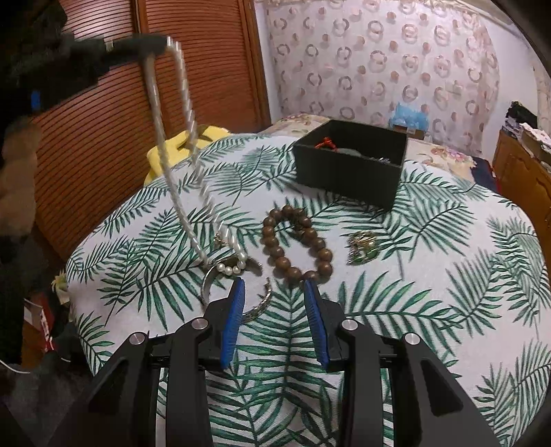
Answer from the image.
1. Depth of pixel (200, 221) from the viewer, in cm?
Roughly 24.5cm.
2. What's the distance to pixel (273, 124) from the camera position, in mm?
Somewhere near 1323mm.
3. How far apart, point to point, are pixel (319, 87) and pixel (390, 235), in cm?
Somewhere around 214.0cm.
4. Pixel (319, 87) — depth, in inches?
Roughly 68.0in.
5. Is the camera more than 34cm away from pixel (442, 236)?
no
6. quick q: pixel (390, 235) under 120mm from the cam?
no
